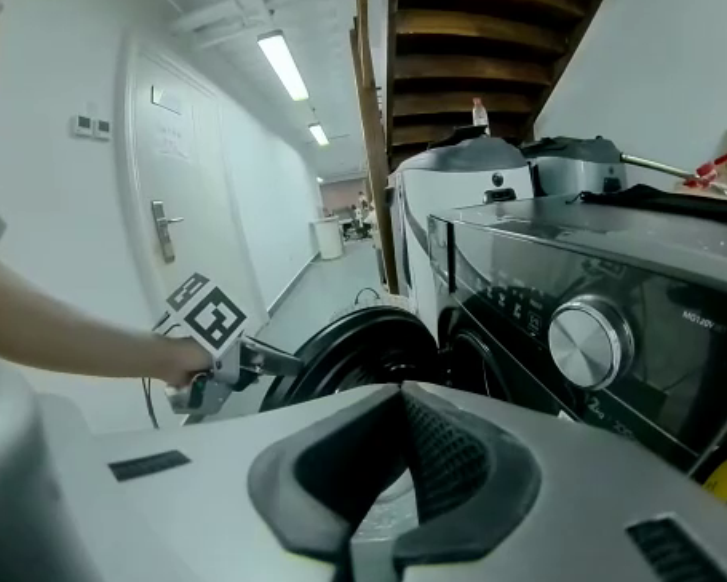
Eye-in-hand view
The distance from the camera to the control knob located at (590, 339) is 0.11 meters.
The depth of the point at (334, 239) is 4.17 meters.
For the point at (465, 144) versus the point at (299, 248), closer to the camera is the point at (465, 144).
